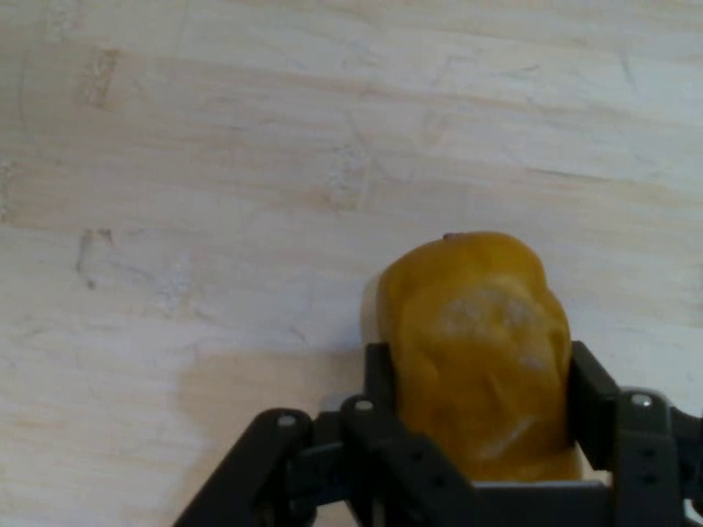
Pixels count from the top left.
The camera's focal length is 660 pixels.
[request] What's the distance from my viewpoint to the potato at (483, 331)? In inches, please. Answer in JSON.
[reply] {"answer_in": 6}
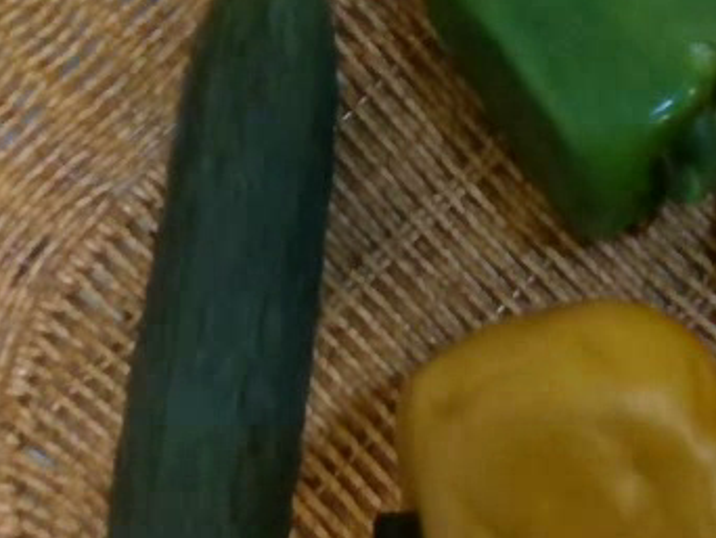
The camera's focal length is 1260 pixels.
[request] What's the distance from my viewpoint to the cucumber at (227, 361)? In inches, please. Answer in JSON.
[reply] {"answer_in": 11}
